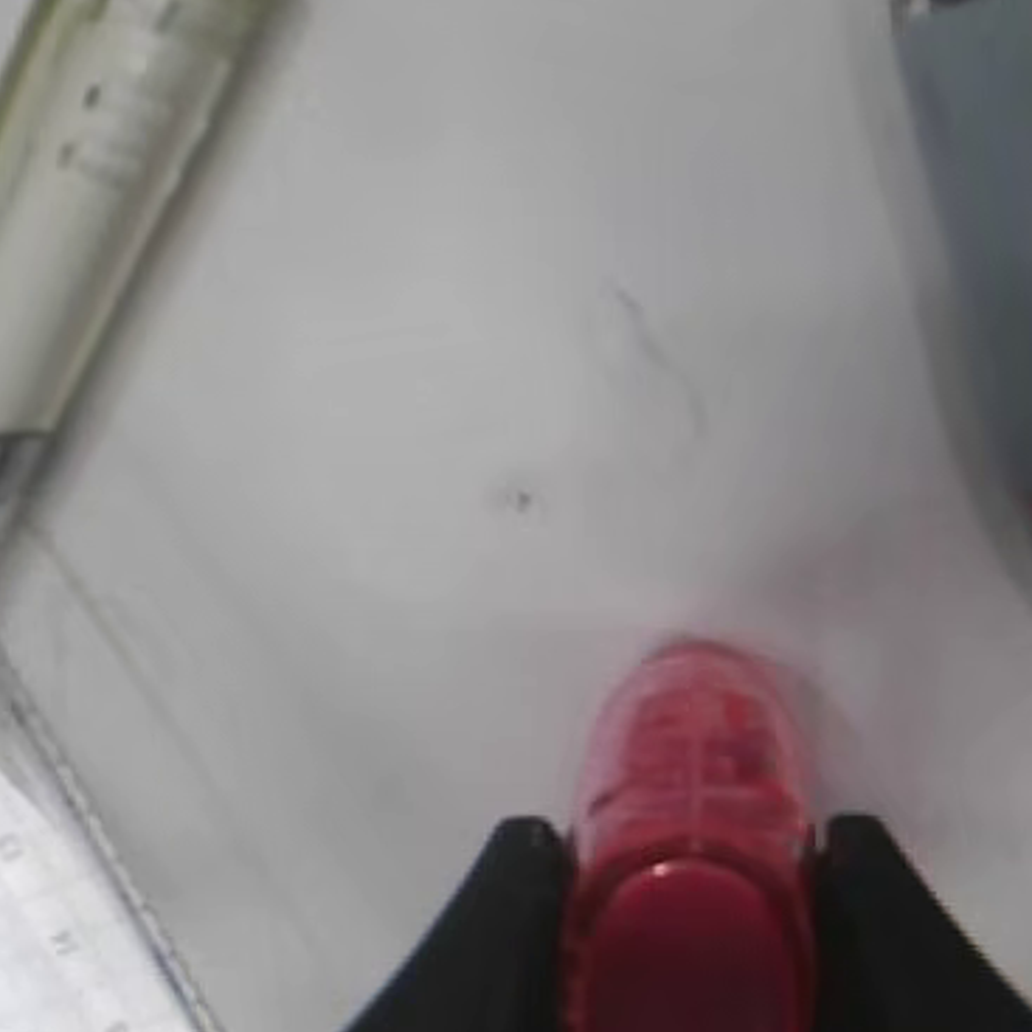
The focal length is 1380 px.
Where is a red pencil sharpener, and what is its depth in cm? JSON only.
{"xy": [687, 918], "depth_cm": 10.0}
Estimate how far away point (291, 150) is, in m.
0.116
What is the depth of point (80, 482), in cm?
12.8
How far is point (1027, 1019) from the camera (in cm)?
8.5
